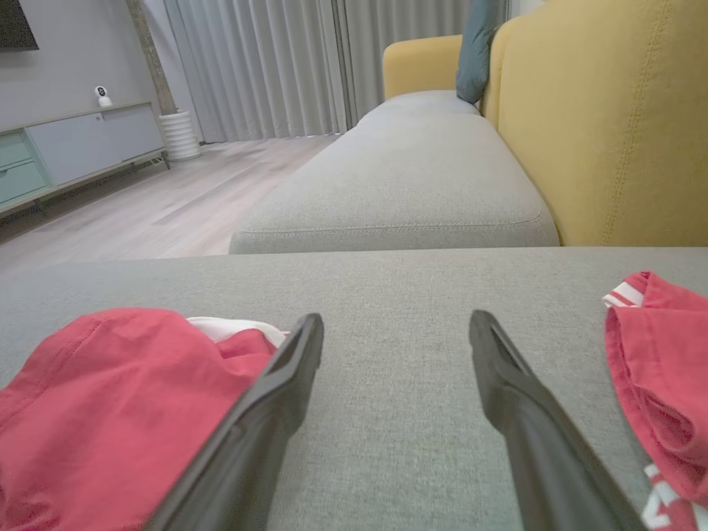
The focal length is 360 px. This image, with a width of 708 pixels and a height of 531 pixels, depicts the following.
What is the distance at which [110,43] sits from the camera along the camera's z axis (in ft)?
9.534

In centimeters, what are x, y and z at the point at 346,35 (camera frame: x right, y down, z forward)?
(-5.7, -198.7, 329.8)

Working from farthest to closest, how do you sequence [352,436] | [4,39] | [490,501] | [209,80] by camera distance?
[209,80], [4,39], [352,436], [490,501]

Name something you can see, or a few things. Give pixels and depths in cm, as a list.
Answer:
- garment [89, 412]: 18.4 cm

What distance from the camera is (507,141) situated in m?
1.045

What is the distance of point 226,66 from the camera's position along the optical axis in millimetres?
3640

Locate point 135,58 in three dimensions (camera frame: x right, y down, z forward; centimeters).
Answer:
(-172.0, -163.2, 312.7)

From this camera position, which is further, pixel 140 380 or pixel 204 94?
pixel 204 94

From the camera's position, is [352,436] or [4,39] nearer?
[352,436]

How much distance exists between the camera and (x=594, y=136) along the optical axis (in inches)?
17.90

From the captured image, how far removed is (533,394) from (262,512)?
58 millimetres

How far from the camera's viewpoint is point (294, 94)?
361.3cm

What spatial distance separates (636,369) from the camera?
0.164 metres

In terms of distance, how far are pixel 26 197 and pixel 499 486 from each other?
2.583m

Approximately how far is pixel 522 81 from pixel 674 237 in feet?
2.158

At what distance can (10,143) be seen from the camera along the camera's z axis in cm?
194.7

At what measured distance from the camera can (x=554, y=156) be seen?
60.6 cm

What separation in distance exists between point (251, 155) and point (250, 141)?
34.64 inches
